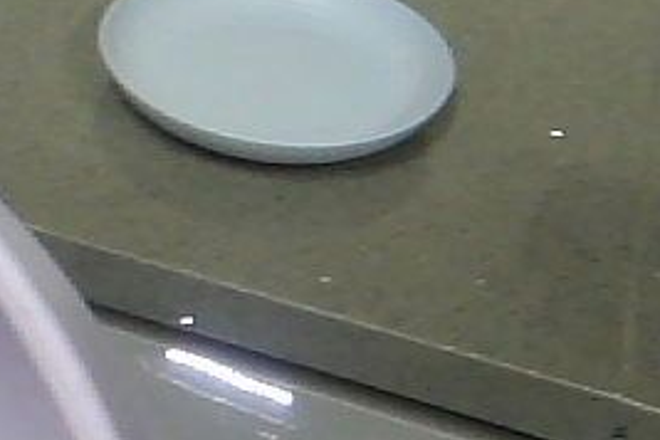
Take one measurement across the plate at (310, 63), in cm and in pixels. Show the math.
Actual size ≈ 22.4 cm
Opposite edges: (105, 63), (453, 63)
Size in pixels = 453 − 105 = 348 px
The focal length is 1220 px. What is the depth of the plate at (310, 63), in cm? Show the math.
Depth = focal length × actual size ÷ size in pixels = 1220 × 22.4 ÷ 348 = 78.5 cm
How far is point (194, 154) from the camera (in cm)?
72.6
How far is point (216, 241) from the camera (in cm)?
66.5
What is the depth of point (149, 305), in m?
0.657
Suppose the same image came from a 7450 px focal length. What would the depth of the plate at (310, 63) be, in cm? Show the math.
Depth = focal length × actual size ÷ size in pixels = 7450 × 22.4 ÷ 348 = 479.5 cm
